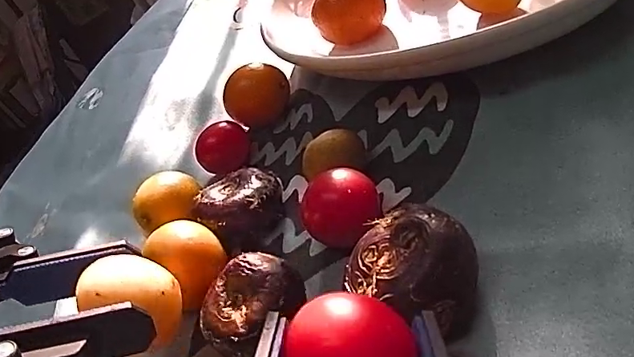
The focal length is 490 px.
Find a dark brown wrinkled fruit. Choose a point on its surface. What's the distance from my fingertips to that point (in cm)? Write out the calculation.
Where the fingertips would meet: pixel (358, 338), depth ≈ 12.9 cm
Dark brown wrinkled fruit: pixel (256, 286), depth ≈ 17.0 cm
Forward = object depth − fingertip depth = 17.0 − 12.9 = 4.1 cm
Right of the fingertips ≈ -3.6 cm
Down from the fingertips ≈ -0.7 cm
Straight-line distance = √(forward² + right² + down²) = √(4.1² + (-3.6)² + (-0.7)²) = 5.5 cm
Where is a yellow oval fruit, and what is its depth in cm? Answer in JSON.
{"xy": [167, 195], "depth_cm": 22.5}
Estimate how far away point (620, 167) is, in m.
0.15
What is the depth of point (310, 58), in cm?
22.9
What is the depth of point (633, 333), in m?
0.12
